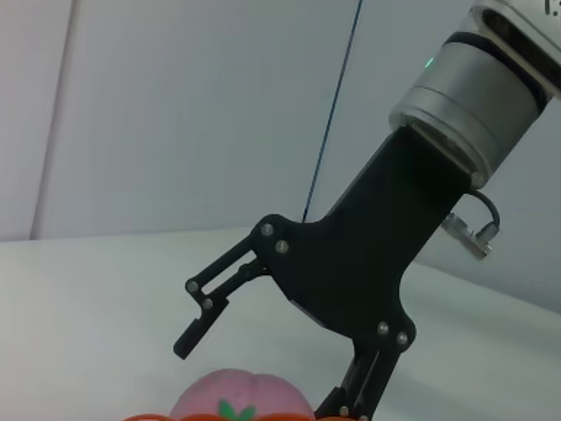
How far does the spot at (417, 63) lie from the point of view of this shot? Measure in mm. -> 943 mm
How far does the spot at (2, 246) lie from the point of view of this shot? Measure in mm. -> 640 mm
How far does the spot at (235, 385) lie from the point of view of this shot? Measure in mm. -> 372 mm
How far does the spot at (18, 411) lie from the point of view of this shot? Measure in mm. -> 400 mm
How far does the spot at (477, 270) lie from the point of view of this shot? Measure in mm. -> 935 mm
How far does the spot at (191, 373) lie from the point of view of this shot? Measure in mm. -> 490 mm
